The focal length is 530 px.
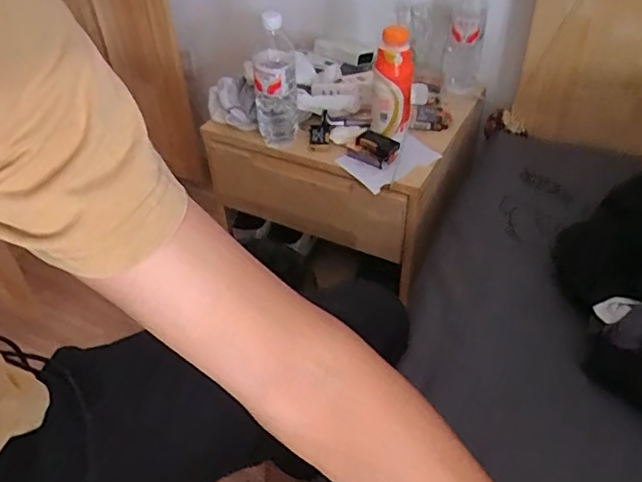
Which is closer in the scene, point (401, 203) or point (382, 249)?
point (401, 203)

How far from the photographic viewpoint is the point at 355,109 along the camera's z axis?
1.016 meters

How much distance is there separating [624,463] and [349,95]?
2.402ft

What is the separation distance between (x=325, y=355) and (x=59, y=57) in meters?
0.213

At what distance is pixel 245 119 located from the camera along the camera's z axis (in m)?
1.007

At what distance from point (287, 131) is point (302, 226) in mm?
186

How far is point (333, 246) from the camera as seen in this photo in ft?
3.497

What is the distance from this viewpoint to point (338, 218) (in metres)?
0.956

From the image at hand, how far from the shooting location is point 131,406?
1.670 ft

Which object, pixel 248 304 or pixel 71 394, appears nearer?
pixel 248 304

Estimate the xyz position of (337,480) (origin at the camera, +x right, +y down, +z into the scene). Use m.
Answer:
(0.011, 0.160, 0.354)

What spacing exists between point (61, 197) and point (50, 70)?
5.5 centimetres

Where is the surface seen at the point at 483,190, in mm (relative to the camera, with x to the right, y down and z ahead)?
(287, -88, 935)

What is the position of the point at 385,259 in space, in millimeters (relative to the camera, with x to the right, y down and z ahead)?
(118, 33, 963)

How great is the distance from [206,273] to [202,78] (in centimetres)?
138.8

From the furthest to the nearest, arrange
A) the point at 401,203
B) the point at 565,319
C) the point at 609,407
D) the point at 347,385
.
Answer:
the point at 401,203, the point at 565,319, the point at 609,407, the point at 347,385

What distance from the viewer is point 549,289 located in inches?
31.33

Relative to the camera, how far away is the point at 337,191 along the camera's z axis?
930 millimetres

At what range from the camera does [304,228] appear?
1.030 metres

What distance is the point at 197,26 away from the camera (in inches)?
59.65

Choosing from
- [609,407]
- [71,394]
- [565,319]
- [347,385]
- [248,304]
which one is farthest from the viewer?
[565,319]

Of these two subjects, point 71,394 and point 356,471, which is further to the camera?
point 71,394

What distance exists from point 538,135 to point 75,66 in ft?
3.234
